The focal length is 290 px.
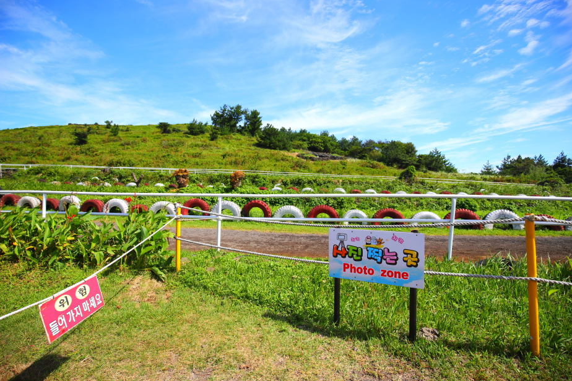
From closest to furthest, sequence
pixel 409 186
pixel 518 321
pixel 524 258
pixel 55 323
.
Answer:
pixel 55 323 < pixel 518 321 < pixel 524 258 < pixel 409 186

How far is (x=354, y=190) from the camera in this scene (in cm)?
1586

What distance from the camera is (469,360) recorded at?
237 cm

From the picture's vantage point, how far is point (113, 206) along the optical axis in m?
9.06

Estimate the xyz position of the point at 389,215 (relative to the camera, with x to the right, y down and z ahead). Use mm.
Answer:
(2618, 632, 7429)

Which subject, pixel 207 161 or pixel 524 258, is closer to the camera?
pixel 524 258

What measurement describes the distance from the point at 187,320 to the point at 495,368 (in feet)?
8.81

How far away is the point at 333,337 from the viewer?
8.83ft

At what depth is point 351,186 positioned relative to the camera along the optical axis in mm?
17509

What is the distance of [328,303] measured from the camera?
3209 millimetres

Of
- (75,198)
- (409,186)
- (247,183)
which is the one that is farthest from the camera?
(409,186)

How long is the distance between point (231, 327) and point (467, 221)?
9.28ft

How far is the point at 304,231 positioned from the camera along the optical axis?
7243mm

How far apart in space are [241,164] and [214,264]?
31010mm

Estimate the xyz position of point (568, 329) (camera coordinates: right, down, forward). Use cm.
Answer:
(253, 124, 265)

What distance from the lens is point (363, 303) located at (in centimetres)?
319

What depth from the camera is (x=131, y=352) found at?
245cm

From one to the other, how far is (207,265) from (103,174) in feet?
65.8

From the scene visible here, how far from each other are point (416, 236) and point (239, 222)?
6.16 meters

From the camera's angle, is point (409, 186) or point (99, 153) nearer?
point (409, 186)

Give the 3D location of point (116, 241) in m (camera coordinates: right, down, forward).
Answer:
(-2.31, 0.70, 3.99)

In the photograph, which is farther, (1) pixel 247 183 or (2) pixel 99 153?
(2) pixel 99 153

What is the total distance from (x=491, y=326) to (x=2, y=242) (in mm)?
5799
